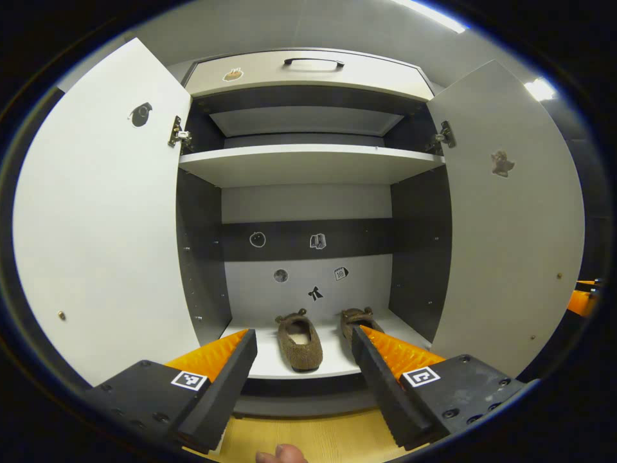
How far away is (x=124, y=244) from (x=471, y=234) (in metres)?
0.462

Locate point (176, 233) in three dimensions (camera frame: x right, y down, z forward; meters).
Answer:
(-0.216, 0.004, 0.287)

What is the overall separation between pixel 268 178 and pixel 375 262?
1.319ft

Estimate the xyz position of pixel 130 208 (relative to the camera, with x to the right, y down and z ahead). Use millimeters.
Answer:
(-196, -30, 161)

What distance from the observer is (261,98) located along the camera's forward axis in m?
0.319

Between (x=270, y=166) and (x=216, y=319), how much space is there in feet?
1.357

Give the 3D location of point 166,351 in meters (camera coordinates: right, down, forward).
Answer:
(-0.189, 0.184, 0.180)

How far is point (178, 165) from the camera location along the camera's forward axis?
0.920ft

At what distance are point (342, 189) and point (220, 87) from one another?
429 millimetres

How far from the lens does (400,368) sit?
0.250ft

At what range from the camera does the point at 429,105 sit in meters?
0.286

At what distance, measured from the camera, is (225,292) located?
0.523m

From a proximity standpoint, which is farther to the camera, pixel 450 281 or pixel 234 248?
pixel 234 248

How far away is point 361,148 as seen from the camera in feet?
0.985

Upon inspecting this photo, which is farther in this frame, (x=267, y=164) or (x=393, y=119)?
(x=393, y=119)

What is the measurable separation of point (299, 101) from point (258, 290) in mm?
551

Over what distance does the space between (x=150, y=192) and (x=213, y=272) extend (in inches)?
11.79

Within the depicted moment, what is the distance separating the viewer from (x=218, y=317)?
43.3 centimetres

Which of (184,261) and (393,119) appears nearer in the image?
(184,261)

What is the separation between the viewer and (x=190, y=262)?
33.5 centimetres

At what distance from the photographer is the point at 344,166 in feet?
1.238

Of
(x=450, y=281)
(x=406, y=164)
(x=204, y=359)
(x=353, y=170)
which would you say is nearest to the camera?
(x=204, y=359)

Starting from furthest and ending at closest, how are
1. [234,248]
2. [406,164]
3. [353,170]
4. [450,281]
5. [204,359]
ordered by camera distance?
[234,248] > [353,170] > [406,164] > [450,281] > [204,359]
